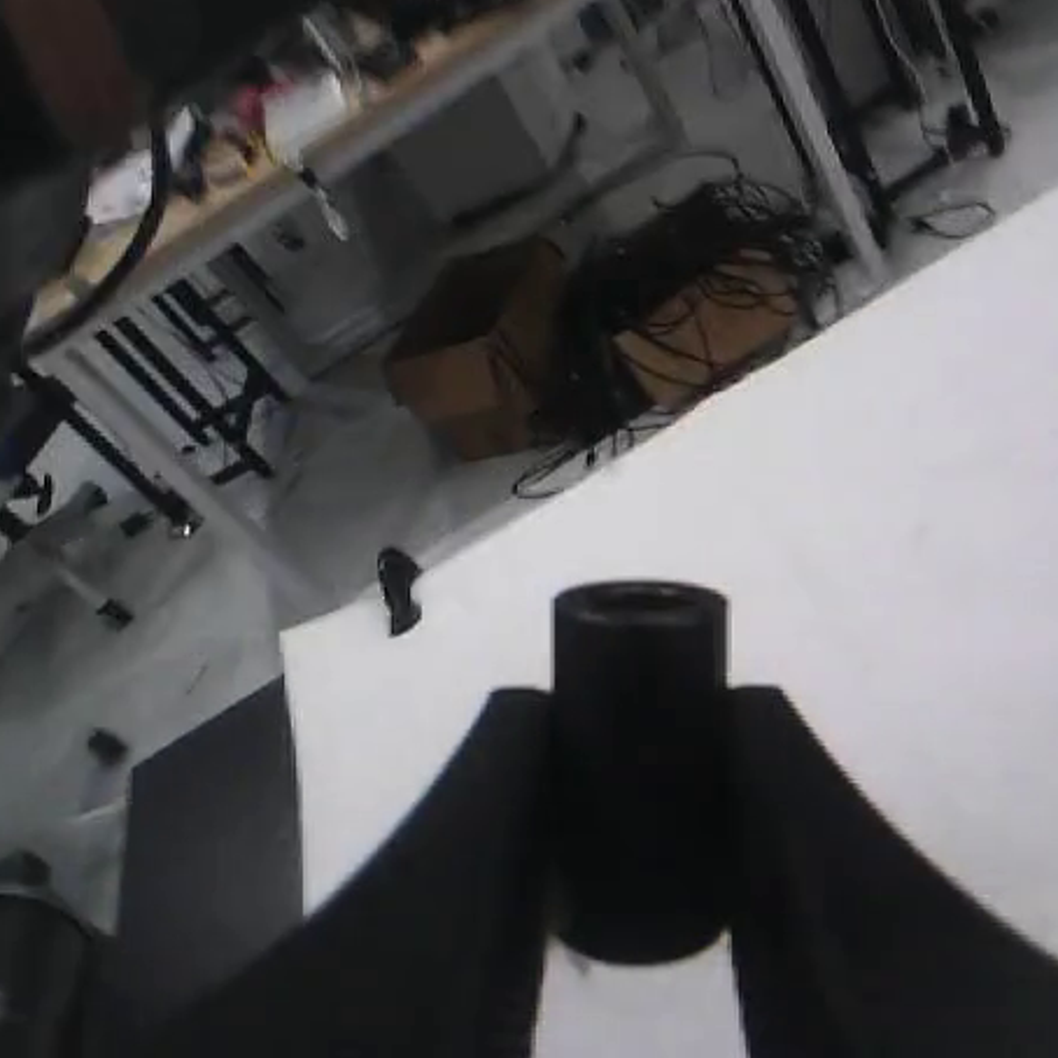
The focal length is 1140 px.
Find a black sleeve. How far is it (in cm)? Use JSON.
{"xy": [639, 646], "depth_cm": 10.3}
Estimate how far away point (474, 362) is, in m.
1.97
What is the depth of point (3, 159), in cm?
16.7
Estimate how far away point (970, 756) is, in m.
0.45
